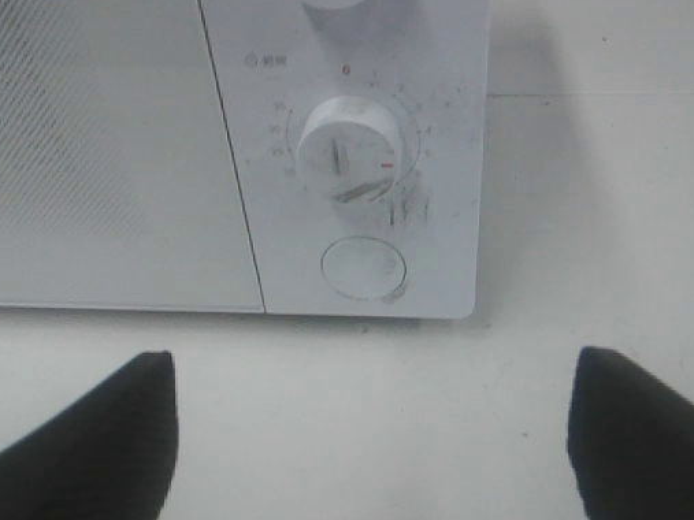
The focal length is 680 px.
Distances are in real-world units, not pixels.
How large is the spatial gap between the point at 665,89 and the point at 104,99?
41.6 cm

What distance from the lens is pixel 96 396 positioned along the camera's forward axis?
0.332 ft

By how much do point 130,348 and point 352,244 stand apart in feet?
0.406

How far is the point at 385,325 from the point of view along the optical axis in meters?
0.329

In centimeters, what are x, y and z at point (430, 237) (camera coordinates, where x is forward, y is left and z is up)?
(27.4, -3.4, 0.9)

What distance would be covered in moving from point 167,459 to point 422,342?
0.691ft

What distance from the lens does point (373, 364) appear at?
31.1 centimetres

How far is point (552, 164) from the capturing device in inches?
17.00

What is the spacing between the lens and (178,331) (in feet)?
1.102

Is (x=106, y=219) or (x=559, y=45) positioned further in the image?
(x=559, y=45)

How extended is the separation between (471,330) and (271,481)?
0.114m

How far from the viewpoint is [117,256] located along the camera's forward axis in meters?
0.304

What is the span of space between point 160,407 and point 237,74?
0.497 ft

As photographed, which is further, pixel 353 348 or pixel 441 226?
pixel 353 348

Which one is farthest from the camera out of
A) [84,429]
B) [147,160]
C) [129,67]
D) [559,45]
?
[559,45]

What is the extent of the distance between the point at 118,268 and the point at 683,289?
0.269 meters

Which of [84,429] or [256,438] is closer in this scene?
[84,429]

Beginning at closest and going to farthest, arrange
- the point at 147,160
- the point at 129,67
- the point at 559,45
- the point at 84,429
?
1. the point at 84,429
2. the point at 129,67
3. the point at 147,160
4. the point at 559,45

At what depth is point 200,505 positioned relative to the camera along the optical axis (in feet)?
0.865

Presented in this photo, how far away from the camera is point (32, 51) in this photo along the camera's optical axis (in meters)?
0.243

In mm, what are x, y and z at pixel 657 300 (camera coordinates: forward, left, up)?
(331, -151, -20)

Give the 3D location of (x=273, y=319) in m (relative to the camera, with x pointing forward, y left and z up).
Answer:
(0.338, 0.036, -0.029)

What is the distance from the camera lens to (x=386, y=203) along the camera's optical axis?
26.5cm
